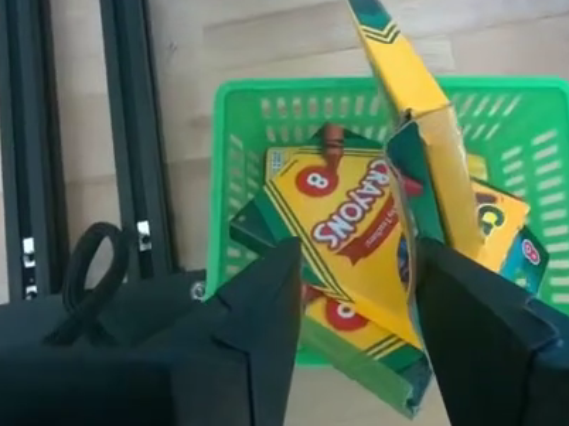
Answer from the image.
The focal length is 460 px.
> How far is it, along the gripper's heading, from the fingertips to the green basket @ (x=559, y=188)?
0.090 m
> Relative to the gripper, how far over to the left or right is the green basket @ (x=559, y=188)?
right by 0.097 m
